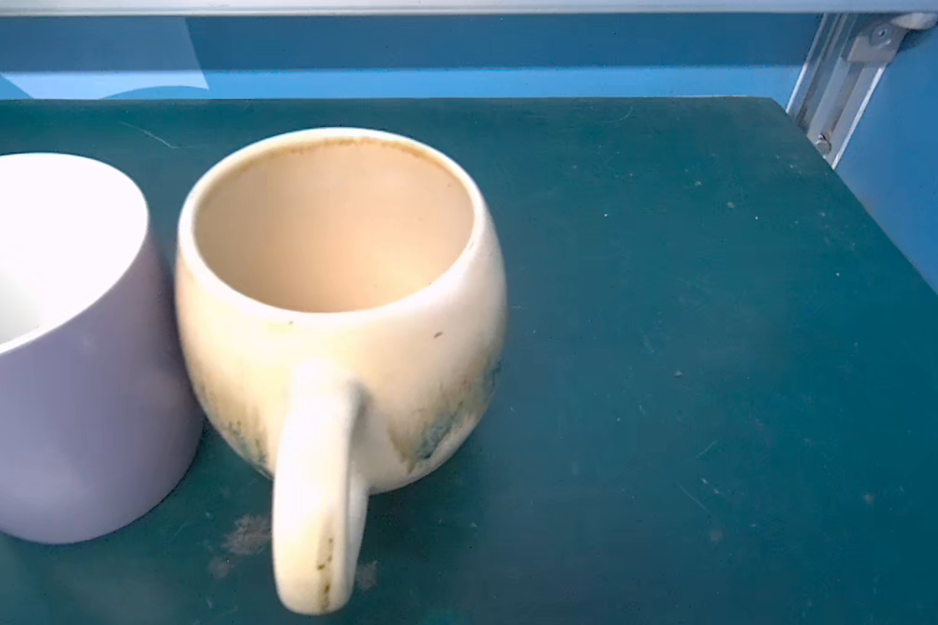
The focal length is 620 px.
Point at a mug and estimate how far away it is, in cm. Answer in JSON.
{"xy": [340, 260], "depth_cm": 20.8}
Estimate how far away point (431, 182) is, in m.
0.185
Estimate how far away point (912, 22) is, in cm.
35.4
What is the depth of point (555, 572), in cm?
19.8
